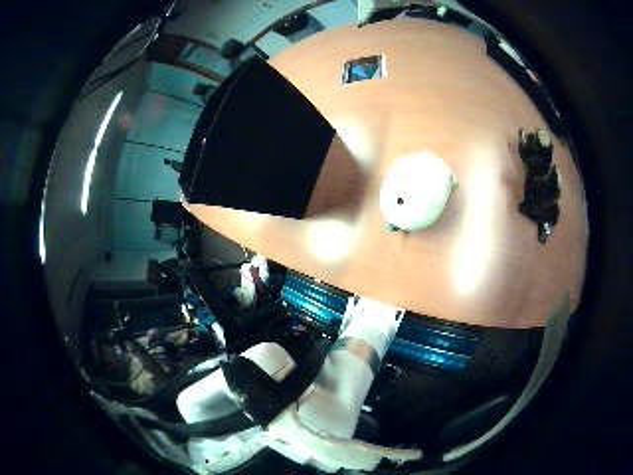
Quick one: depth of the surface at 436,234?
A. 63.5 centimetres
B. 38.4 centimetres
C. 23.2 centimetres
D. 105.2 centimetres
C
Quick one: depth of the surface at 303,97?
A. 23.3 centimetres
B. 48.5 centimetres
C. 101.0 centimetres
A
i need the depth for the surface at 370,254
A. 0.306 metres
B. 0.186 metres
A
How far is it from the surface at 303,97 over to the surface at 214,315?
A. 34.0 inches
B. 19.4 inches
A
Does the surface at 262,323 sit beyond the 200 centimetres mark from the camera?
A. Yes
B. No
B
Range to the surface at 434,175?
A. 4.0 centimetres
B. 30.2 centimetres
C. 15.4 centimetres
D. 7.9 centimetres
C
